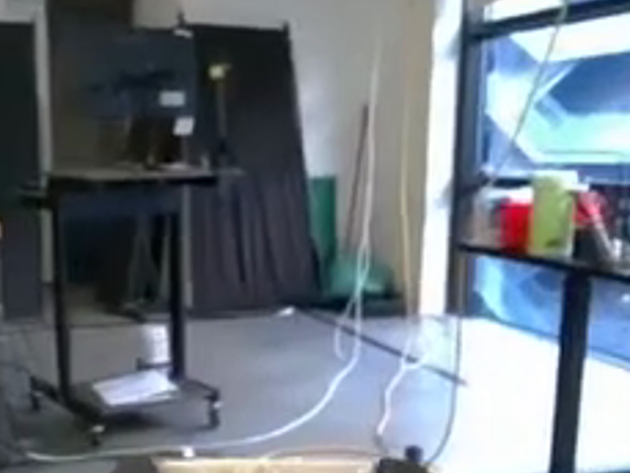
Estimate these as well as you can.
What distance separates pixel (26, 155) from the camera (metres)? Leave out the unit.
3.70
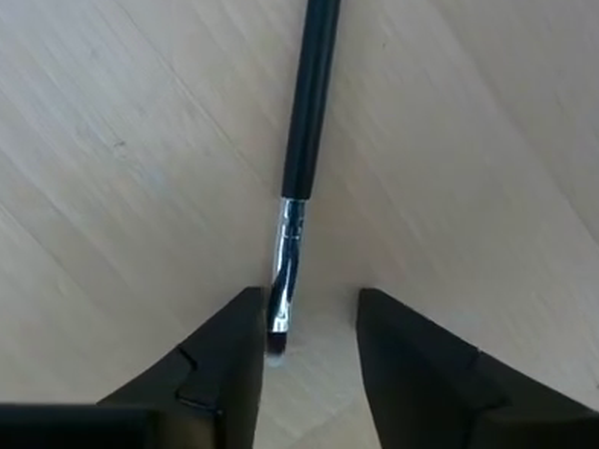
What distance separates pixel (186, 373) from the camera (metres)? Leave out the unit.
0.07
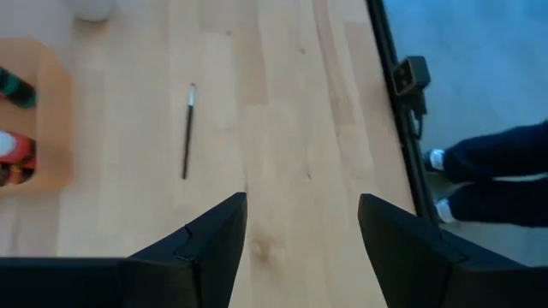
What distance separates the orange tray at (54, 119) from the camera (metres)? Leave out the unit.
0.34
